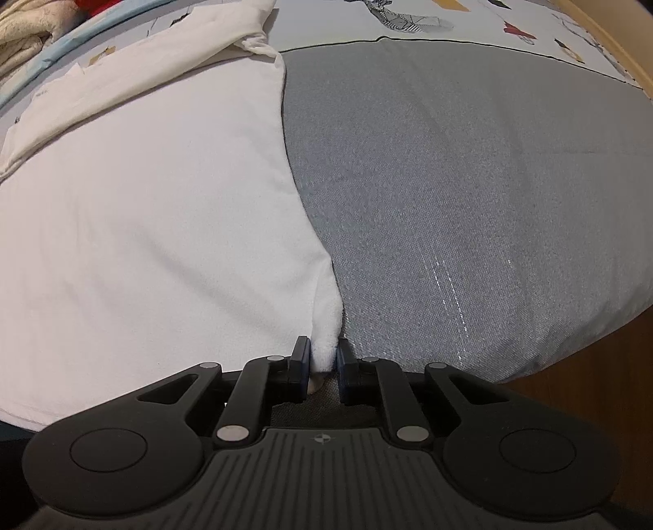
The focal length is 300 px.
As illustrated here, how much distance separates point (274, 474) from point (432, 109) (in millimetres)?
282

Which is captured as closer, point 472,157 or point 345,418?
point 345,418

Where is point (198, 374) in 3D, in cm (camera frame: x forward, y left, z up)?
(8.5, 3.9, -3.1)

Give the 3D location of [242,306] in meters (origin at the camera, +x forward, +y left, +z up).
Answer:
(0.176, 0.048, -0.019)

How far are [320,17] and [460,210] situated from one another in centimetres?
33.1

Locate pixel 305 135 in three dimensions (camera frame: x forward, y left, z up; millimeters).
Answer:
(223, 15, 109)

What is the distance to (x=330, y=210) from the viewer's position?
0.650ft

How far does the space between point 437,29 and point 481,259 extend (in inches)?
13.43

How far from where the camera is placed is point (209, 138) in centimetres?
22.4

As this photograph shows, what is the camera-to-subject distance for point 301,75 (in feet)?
0.828

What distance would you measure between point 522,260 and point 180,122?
1.003 ft

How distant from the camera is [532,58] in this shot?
0.923 ft

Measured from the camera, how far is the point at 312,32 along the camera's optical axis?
0.286 meters

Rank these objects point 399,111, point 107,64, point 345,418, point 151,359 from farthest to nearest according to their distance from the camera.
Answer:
point 107,64 → point 399,111 → point 151,359 → point 345,418

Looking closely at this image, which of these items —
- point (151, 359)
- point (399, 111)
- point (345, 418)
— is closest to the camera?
point (345, 418)

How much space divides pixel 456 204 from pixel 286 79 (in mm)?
197

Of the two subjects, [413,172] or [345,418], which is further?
[413,172]

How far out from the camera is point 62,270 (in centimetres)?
19.3

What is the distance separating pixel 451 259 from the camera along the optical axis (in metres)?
0.185

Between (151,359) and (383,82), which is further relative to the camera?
(383,82)

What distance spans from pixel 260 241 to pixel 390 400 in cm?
14.2

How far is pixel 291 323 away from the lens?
6.71 inches

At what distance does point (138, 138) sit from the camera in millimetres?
233
